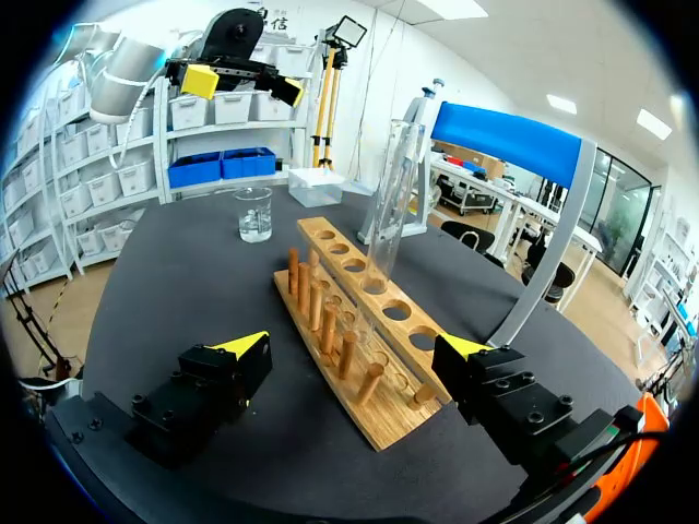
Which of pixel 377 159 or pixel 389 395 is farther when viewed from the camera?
pixel 377 159

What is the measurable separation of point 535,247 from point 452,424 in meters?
1.126

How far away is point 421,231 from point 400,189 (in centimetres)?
36.3

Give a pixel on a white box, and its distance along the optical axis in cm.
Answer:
(318, 186), 51.3 cm

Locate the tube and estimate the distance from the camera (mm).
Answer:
(388, 209), 143 mm

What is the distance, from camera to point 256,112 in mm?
1332

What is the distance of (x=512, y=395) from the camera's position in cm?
4.7

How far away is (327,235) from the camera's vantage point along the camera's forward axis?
9.92 inches

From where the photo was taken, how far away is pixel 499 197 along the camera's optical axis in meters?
1.474

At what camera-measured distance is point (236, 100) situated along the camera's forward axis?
114.5cm

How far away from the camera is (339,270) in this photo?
196 millimetres

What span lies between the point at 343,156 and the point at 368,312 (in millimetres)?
2599

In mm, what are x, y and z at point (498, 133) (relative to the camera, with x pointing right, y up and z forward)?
(180, 152, 217)

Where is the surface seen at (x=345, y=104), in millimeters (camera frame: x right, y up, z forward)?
(-94, 1640, 2124)

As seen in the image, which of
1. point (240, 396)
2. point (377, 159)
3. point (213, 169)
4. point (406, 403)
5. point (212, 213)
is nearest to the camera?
point (240, 396)

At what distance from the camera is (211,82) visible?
108 mm

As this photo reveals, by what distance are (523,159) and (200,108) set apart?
172.9 centimetres

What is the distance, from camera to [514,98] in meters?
3.350

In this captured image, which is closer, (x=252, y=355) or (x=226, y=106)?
(x=252, y=355)
